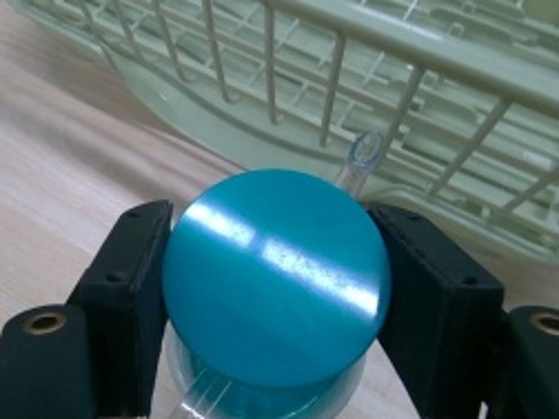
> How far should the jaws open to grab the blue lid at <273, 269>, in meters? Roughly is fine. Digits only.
0.04
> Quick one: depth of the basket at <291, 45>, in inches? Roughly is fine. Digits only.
12
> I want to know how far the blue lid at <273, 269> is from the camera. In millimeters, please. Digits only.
78
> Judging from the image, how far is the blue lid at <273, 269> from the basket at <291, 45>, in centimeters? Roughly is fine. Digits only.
27
